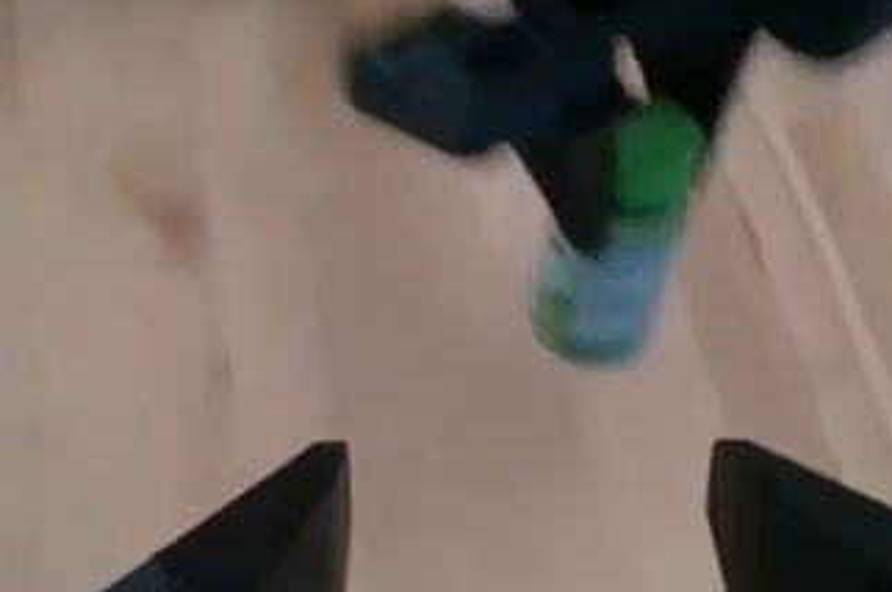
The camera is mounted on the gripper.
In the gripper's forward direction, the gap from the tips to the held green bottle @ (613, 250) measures 21.7 centimetres.
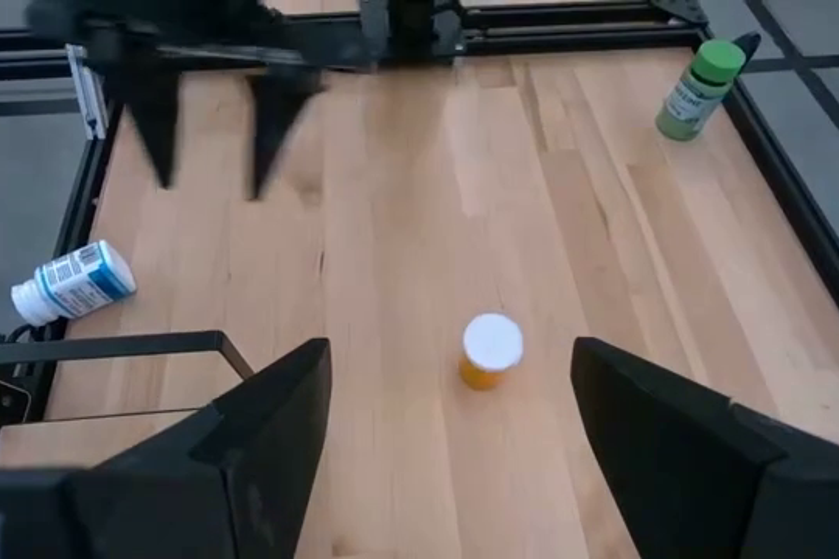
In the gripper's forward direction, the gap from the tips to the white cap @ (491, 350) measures 23.3 centimetres.
